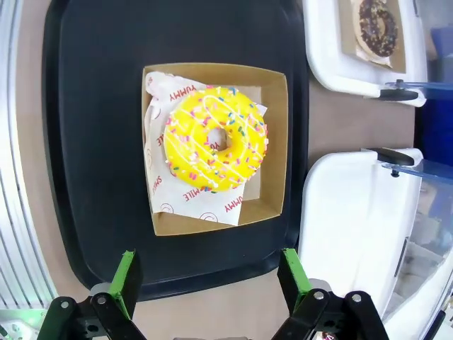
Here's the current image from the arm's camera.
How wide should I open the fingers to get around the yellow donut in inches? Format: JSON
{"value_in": 3.6}
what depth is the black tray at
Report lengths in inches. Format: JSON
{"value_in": 7.6}
